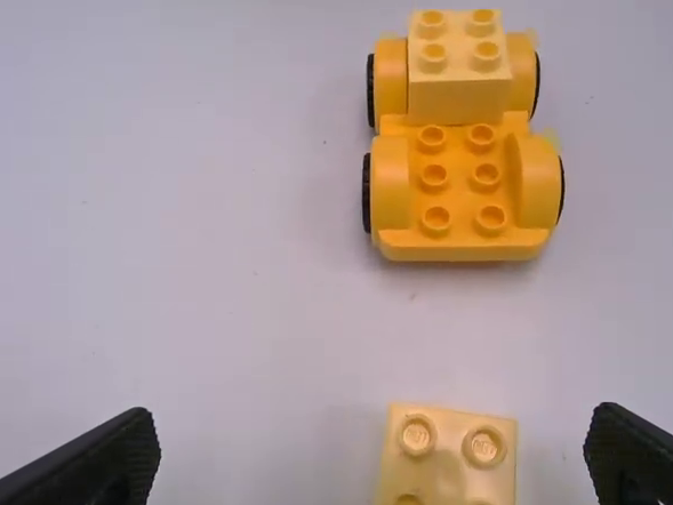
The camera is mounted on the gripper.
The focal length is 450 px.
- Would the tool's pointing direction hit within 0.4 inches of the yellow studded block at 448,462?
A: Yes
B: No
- B
